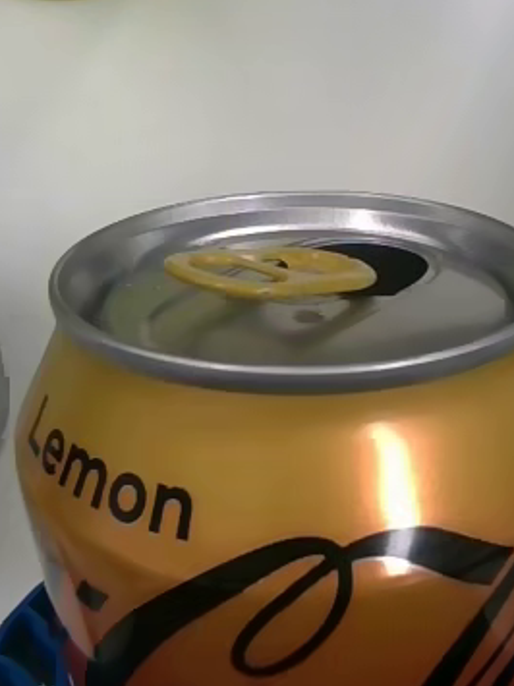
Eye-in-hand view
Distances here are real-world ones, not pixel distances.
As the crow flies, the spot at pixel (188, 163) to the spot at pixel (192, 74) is 2.3 inches.
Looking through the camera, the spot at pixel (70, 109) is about 18.0 inches away.
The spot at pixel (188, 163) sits 18.2 inches from the camera.
